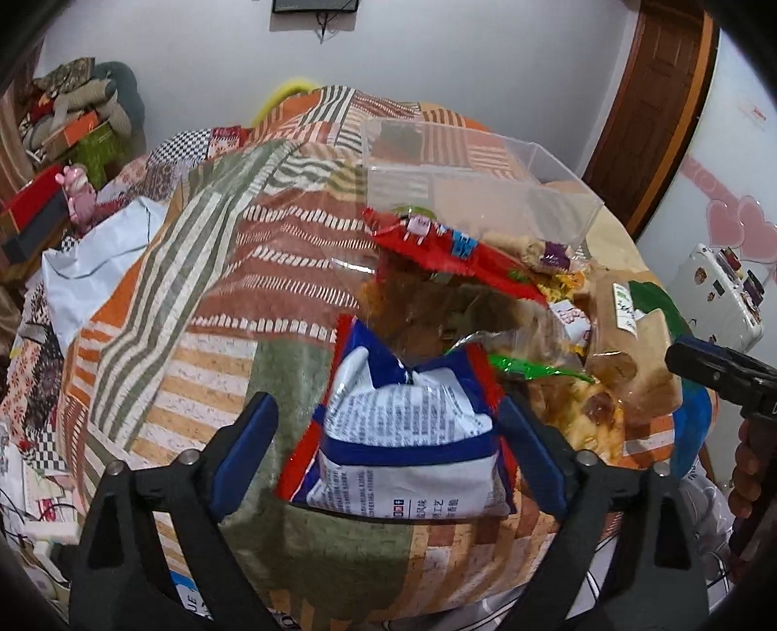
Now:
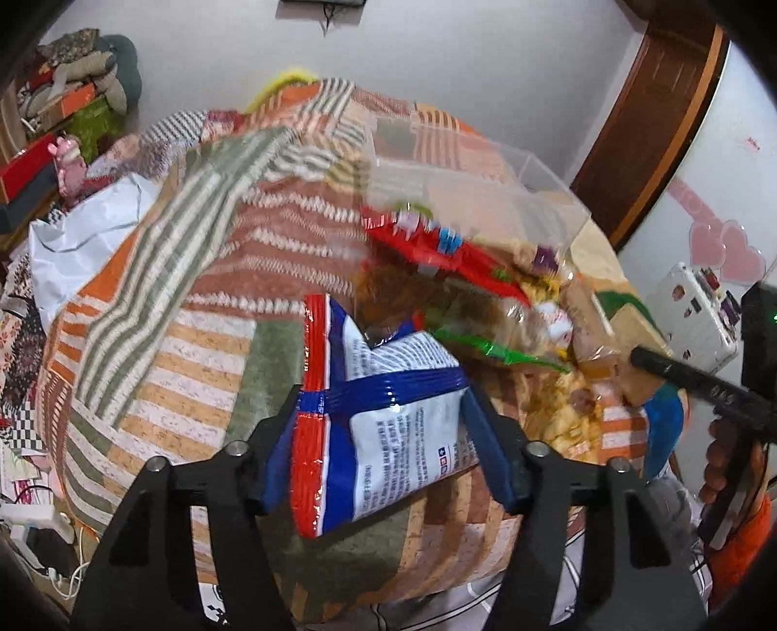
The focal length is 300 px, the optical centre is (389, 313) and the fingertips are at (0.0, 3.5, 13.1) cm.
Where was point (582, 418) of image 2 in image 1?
[599, 427]
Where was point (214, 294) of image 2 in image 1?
[216, 316]
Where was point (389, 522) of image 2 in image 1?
[392, 543]
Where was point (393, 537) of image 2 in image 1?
[397, 557]
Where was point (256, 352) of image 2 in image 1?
[258, 372]
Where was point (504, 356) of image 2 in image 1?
[524, 370]
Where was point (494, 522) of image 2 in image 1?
[506, 542]
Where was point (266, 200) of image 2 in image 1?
[267, 215]
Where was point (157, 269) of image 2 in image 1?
[163, 292]
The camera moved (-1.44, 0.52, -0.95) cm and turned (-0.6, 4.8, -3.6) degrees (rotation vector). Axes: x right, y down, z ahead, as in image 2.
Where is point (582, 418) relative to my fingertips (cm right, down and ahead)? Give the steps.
Same point in image 1: (599, 427)
Lens distortion: too large to triangulate
Depth by eye ≈ 14.2 cm
Right of the camera ≈ 11.5 cm
Down from the camera ≈ 6.2 cm
Offset = (right, down, depth) − fingertips = (11.5, 6.2, 14.2) − (0.0, 3.5, 13.1) = (11.5, 2.7, 1.1) cm
Is that point where the fingertips would close? no
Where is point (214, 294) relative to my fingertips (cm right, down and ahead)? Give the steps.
Same point in image 1: (216, 316)
Lens distortion: large, but it mostly cancels out here
Corrected for the turn = (216, 316) rotated by (0.6, -4.8, 3.6) degrees = (181, 301)
Shift in x = 181 − 214 = -33 px
Pixels from centre = 181 − 389 = -208 px
Depth = (focal length × move right − pixels from centre × move ahead) ÷ shift = (300 × (-1.44) − (-208) × (-0.95)) ÷ (-33) = (-432 − 197.6) ÷ (-33) = -629.6 ÷ (-33) = 19.1 cm
Right of the camera ≈ -12.7 cm
Down from the camera ≈ -1.4 cm
Offset = (right, down, depth) − fingertips = (-12.7, -1.4, 19.1) − (0.0, 3.5, 13.1) = (-12.7, -4.9, 6.0) cm
Is that point where the fingertips would close? no
